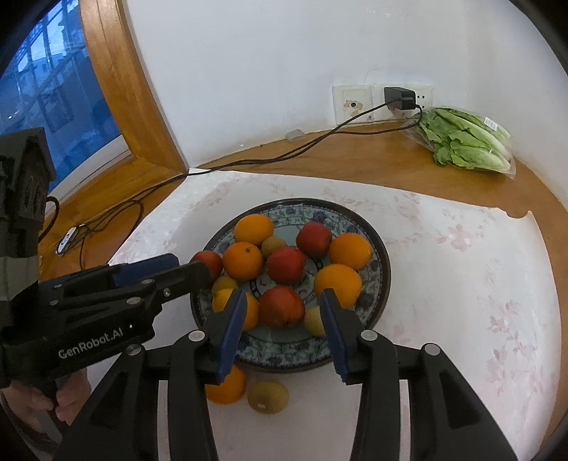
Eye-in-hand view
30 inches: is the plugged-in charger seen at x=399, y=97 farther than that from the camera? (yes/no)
No.

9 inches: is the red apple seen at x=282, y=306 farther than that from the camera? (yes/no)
No.

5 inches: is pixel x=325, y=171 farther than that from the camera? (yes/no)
Yes.

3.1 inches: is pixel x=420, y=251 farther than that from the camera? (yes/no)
Yes.

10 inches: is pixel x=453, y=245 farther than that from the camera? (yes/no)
No.

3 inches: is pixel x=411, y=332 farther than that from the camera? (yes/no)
Yes.

